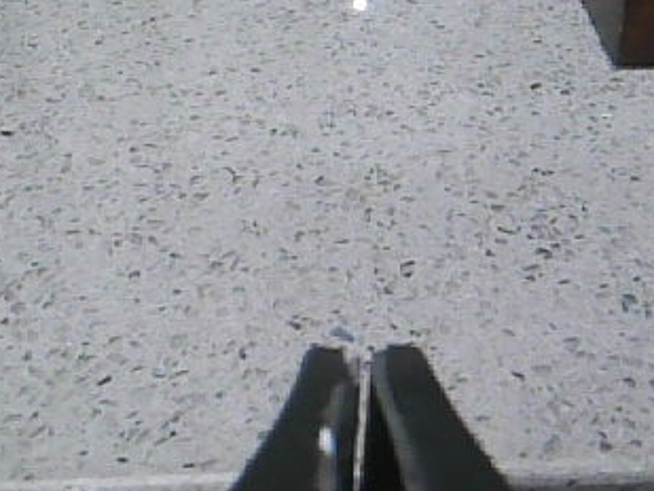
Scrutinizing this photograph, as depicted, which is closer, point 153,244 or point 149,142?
point 153,244

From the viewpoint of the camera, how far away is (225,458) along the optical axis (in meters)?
0.175

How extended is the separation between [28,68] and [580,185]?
14.3cm

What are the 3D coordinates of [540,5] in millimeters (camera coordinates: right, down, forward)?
(60, -67, 285)

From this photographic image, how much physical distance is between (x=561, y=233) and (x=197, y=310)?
74mm

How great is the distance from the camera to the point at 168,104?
9.99 inches

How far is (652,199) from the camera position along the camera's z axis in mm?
219

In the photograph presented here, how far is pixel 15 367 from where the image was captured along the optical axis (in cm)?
19.2

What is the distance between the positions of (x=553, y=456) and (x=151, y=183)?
0.106 m

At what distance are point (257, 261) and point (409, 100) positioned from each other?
6.6 centimetres

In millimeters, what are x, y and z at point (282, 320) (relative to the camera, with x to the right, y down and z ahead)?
(-8, 14, 198)

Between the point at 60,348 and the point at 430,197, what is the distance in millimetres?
81

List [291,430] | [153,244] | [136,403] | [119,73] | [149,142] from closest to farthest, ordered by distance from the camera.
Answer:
[291,430]
[136,403]
[153,244]
[149,142]
[119,73]

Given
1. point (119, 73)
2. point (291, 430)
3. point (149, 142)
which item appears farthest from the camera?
point (119, 73)

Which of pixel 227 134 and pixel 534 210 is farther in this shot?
pixel 227 134

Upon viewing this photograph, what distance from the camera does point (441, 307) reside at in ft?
0.650

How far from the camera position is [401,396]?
3.96 inches

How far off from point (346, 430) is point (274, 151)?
0.486 ft

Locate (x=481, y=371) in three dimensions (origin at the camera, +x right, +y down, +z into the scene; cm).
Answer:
(2.7, 2.2, 18.6)

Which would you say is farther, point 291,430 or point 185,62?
point 185,62

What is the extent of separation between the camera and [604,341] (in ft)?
0.623

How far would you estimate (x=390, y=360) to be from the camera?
11.0 cm

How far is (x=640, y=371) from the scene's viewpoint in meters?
0.184
